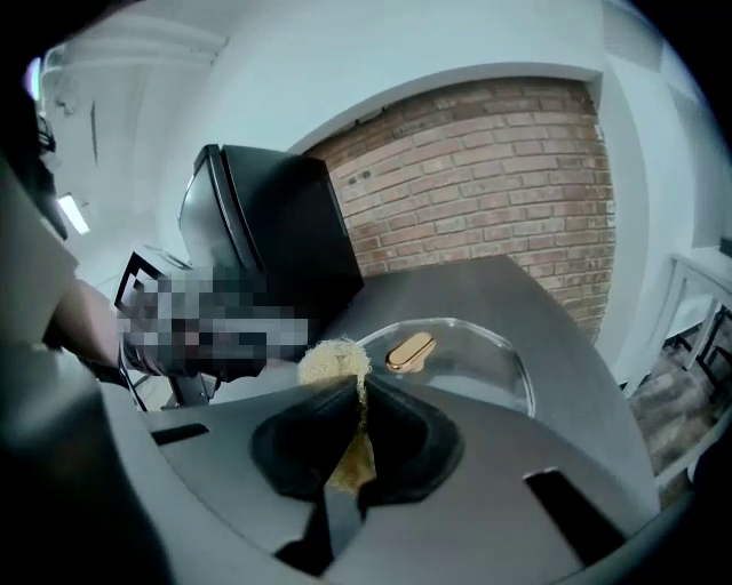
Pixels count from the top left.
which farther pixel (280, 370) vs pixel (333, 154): pixel (333, 154)
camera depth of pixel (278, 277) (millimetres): 340
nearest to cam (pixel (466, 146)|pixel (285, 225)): pixel (285, 225)
